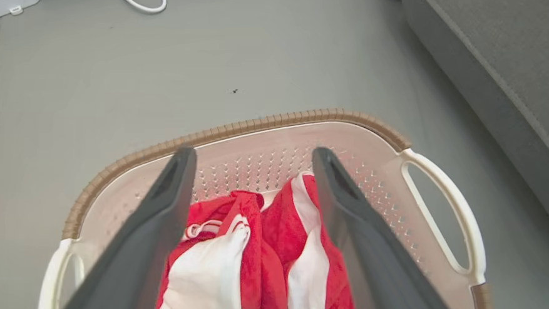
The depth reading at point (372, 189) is 13 in.
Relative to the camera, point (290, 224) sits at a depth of 12 in.
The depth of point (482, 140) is 19 in.
